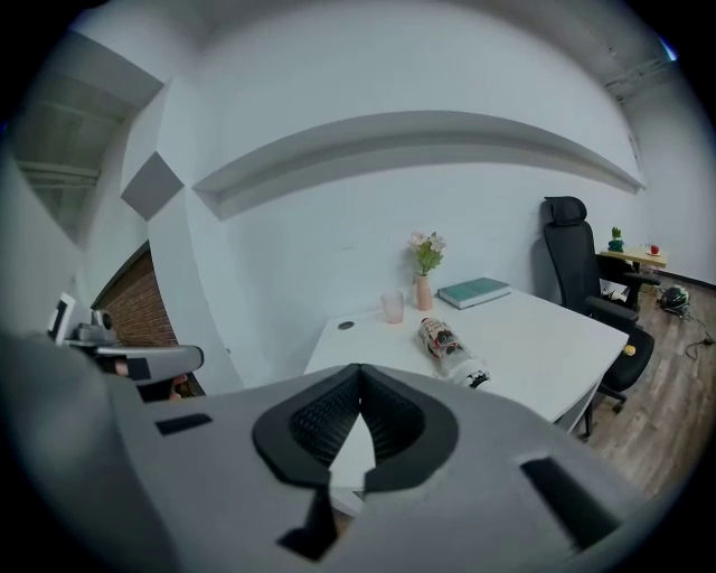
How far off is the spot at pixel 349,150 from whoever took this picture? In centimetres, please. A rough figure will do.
62 cm.
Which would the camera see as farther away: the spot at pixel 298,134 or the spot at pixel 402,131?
The spot at pixel 402,131.
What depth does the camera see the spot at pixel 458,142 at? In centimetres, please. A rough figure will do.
59 cm.
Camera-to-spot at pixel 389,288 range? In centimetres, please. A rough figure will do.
72 cm.
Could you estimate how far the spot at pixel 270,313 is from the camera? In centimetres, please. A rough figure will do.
77 cm.
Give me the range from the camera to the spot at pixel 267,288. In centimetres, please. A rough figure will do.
74 cm.
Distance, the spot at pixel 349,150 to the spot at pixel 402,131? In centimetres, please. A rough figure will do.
24 cm.
